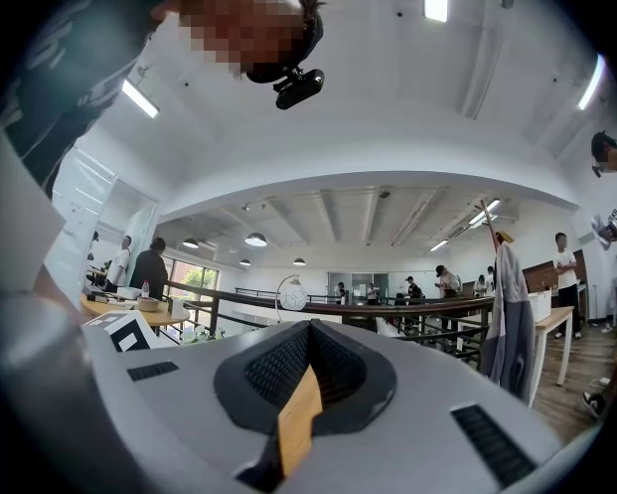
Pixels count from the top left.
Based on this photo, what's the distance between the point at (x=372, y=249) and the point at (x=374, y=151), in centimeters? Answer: Roughly 505.6 cm.
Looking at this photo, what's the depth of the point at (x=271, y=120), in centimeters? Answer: I'd say 193.6 cm.
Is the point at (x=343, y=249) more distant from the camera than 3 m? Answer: yes
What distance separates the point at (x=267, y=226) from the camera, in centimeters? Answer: 495.3 cm.
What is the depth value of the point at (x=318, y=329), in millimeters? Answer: Maybe 93 mm.
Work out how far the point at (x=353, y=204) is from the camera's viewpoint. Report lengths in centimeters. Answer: Around 380.7 cm.
